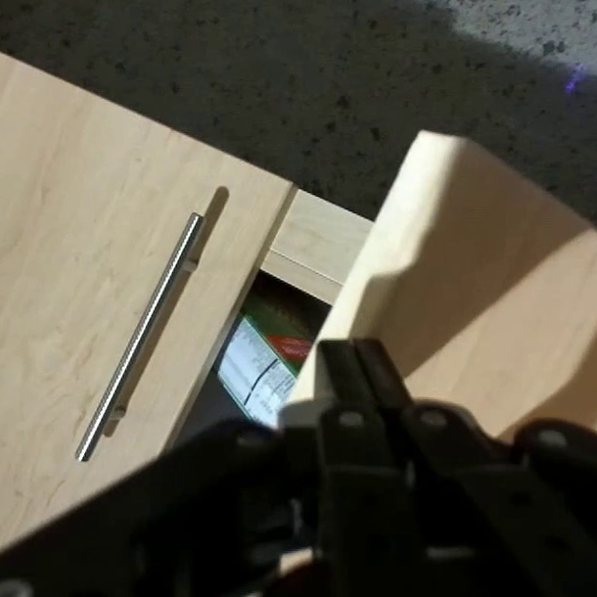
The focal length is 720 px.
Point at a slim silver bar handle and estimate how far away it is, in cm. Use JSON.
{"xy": [111, 408], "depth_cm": 54.4}
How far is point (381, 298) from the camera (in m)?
0.170
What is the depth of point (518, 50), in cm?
76.0
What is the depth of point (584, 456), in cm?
11.5
